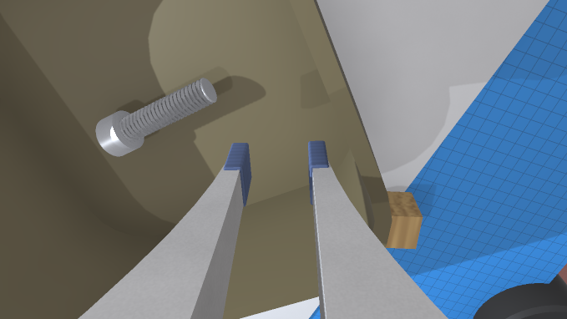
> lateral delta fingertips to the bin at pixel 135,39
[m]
0.083 m left
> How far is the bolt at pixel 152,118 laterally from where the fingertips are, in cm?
7.4 cm left
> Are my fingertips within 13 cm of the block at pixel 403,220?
Yep
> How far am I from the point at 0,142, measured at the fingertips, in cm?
17.2 cm
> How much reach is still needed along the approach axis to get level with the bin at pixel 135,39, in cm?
6.0 cm
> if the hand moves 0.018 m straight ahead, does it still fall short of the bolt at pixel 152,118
Yep
